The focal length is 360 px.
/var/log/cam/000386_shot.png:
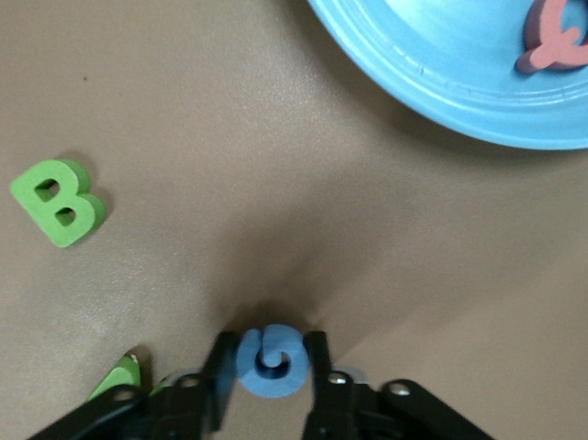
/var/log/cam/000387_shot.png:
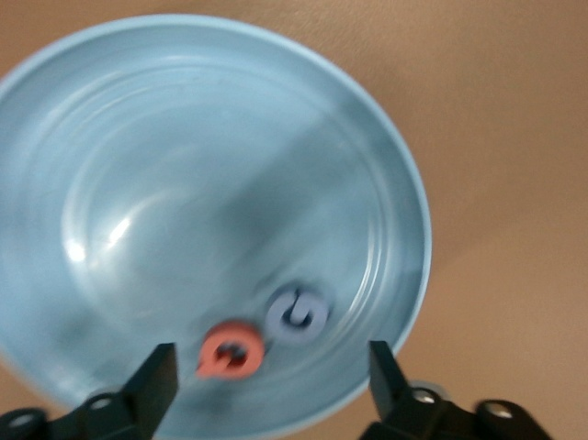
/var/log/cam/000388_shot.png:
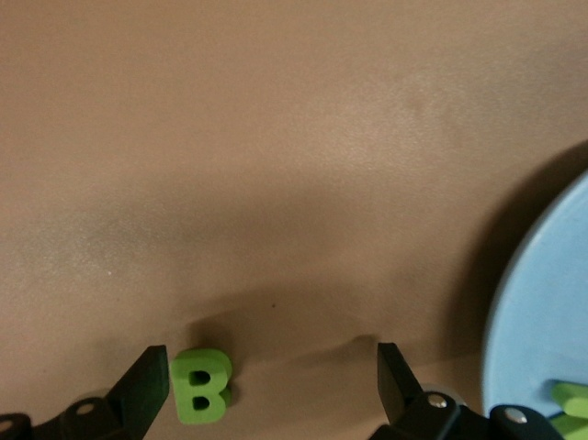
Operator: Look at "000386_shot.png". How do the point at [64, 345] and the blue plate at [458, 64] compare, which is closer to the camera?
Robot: blue plate at [458, 64]
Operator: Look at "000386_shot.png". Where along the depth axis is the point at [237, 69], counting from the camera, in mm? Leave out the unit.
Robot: 135
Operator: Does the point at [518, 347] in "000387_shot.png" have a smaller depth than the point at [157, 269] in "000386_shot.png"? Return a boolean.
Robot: false
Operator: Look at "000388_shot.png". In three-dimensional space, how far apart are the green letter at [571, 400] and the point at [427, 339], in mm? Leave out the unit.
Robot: 62
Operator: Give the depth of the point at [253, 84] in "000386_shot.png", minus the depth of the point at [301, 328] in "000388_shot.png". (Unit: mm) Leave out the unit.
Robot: -21
